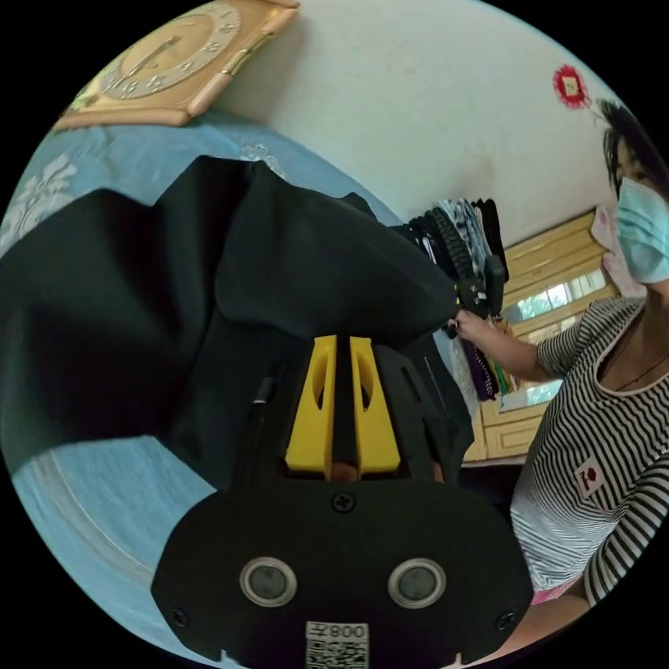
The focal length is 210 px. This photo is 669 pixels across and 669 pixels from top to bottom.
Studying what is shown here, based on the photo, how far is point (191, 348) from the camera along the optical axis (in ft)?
0.585

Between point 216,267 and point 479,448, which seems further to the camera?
point 479,448

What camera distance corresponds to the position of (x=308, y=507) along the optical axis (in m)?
0.043

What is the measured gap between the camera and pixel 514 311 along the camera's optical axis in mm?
1720

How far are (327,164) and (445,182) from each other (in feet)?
2.084

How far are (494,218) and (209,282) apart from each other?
3.760ft

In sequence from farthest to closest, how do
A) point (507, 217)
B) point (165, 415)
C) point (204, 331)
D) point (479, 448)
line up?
point (479, 448) → point (507, 217) → point (204, 331) → point (165, 415)

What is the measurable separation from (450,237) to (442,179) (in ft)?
0.985

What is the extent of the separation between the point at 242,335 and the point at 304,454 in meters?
0.183

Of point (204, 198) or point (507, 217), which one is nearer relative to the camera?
point (204, 198)

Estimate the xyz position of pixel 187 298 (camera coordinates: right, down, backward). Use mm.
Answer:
(-153, -39, -183)

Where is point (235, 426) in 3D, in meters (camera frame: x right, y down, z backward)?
(-0.099, 0.090, -0.181)

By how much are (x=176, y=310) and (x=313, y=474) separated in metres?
0.207

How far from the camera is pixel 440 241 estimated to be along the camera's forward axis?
35.51 inches

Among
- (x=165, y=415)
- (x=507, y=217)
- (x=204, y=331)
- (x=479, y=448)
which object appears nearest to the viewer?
(x=165, y=415)

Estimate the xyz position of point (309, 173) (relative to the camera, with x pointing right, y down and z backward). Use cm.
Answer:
(-7.3, -44.4, -47.1)

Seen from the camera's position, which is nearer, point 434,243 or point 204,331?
point 204,331

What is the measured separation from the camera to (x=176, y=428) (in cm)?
14.2

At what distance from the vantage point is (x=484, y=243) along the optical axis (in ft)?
2.492

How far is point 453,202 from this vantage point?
0.825 meters

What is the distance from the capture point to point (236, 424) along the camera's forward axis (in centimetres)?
18.2

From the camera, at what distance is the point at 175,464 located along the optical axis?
0.132m

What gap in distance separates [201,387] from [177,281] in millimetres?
113
